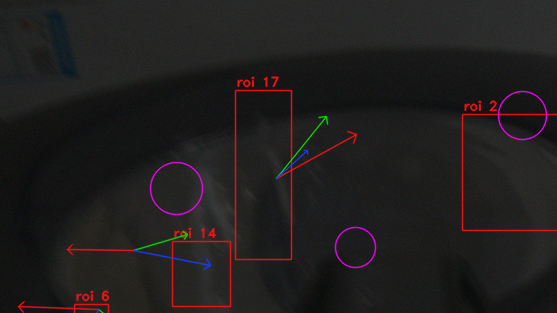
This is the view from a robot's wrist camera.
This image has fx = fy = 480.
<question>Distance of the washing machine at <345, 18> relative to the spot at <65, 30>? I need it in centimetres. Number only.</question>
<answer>26.6</answer>
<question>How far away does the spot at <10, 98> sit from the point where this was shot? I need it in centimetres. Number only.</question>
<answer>54.0</answer>
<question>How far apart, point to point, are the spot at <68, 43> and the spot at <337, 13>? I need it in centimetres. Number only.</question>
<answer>25.9</answer>
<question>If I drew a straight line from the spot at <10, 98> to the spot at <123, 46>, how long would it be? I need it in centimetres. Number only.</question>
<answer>13.2</answer>
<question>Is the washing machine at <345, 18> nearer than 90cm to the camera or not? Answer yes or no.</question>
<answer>Yes</answer>
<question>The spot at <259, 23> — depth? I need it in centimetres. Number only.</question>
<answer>46.8</answer>
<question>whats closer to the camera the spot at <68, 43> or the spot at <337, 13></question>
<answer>spot at <337, 13></answer>
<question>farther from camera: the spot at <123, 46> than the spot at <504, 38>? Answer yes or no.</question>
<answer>Yes</answer>
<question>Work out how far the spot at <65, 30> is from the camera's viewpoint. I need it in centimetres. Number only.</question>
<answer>51.3</answer>
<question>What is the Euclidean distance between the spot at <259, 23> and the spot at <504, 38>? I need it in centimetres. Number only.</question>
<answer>22.2</answer>
